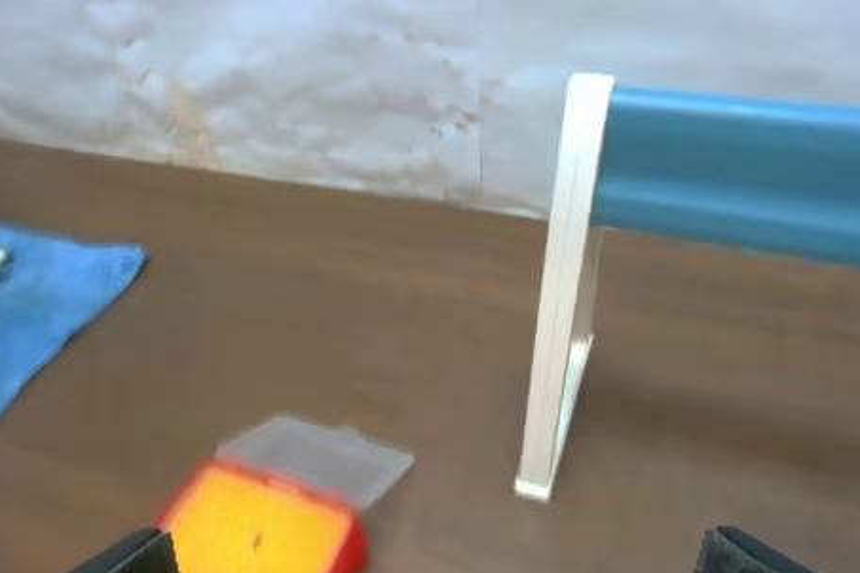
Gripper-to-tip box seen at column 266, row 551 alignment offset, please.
left: 10.7 centimetres, down: 21.8 centimetres
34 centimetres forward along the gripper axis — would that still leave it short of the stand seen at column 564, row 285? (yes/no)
no
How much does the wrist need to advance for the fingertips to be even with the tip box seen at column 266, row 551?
around 20.0 centimetres
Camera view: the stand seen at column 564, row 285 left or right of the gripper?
right
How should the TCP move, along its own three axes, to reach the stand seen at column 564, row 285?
right: 6.8 centimetres, down: 6.3 centimetres, forward: 25.4 centimetres
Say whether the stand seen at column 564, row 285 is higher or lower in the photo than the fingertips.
higher
